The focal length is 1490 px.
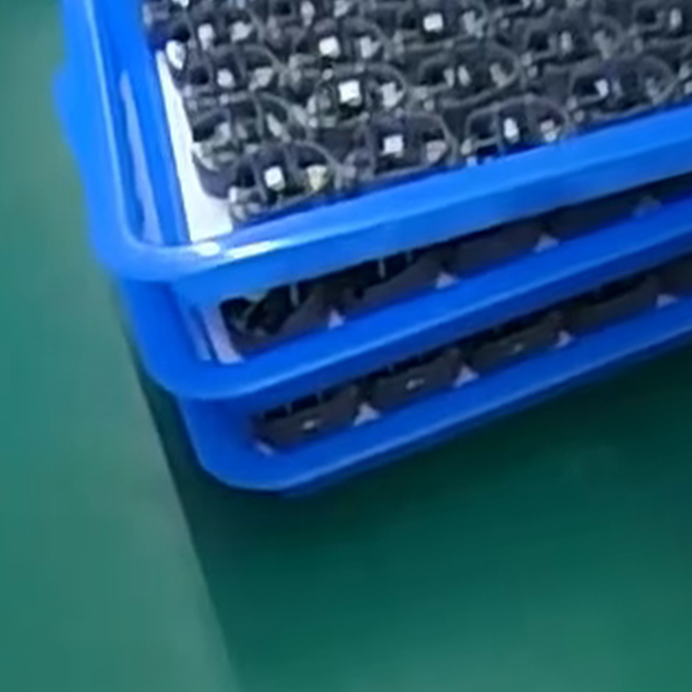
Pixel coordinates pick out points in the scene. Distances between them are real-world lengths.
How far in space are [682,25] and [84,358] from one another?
0.685 feet

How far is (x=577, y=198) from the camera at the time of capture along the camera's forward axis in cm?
35.1

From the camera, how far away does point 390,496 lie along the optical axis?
0.385m

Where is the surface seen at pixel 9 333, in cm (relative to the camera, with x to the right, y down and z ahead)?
(-11.2, -0.5, 50.9)

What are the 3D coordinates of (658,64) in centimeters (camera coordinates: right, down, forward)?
(7.9, -7.1, 37.0)

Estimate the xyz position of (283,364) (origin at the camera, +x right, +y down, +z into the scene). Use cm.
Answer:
(-1.4, 0.4, 34.6)

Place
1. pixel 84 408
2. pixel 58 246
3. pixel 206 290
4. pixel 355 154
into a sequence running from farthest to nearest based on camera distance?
1. pixel 58 246
2. pixel 84 408
3. pixel 355 154
4. pixel 206 290

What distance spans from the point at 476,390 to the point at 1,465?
0.161 m

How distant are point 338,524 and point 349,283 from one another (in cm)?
6.1

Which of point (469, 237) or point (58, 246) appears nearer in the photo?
point (469, 237)

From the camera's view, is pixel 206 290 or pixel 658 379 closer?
pixel 206 290

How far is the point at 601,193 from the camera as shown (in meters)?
0.352

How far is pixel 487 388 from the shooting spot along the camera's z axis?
37.1 centimetres

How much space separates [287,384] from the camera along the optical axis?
35.4 centimetres

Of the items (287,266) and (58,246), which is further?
(58,246)

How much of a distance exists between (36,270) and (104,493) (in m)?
0.132

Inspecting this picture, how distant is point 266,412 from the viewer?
37.4 cm

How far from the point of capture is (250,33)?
1.387ft

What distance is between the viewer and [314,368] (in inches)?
13.72

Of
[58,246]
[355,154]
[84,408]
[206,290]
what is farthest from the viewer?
[58,246]

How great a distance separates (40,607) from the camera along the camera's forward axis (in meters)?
0.393
